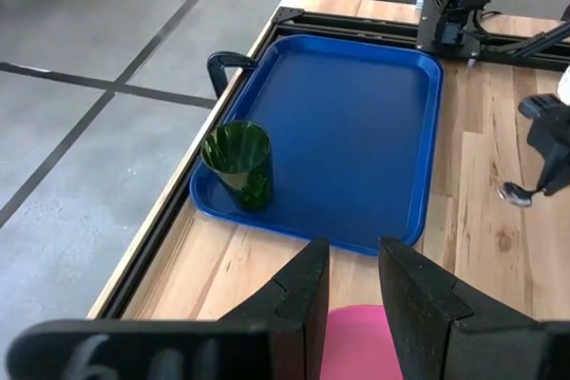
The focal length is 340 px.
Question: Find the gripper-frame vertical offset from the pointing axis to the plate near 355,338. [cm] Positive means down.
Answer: 23.7

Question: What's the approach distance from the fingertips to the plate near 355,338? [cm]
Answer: 21.7

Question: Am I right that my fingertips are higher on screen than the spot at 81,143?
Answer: no

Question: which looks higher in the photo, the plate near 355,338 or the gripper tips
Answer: the gripper tips

